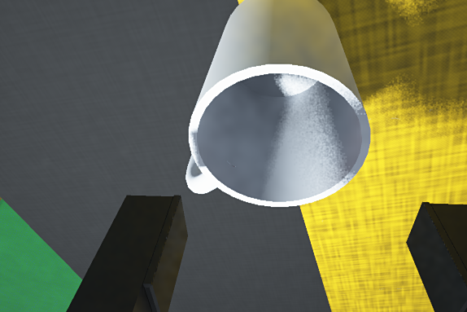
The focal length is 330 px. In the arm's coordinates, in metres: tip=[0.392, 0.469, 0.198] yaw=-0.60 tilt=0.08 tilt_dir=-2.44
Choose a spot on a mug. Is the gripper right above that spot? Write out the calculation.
Mug: at (278, 113)
Where the gripper would land: (290, 54)
Gap right in the image ≈ -0.005 m
Gap up in the image ≈ -0.029 m
Image right, in the arm's axes = (cos(yaw), sin(yaw)) = (cos(-0.60), sin(-0.60)) = (0.825, -0.565)
Image up, in the arm's axes = (-sin(yaw), cos(yaw)) = (0.565, 0.825)
Move = gap right × image right + gap up × image up = -0.005 × (0.825, -0.565) + (-0.029) × (0.565, 0.825) = (-0.021, -0.021) m
New position = tip + move = (0.392, 0.469) + (-0.021, -0.021) = (0.371, 0.448) m
Length of the move = √((-0.021)² + (-0.021)²) = 0.030 m
Lined up (within 0.02 m)? 0.030 ≥ 0.02, so no
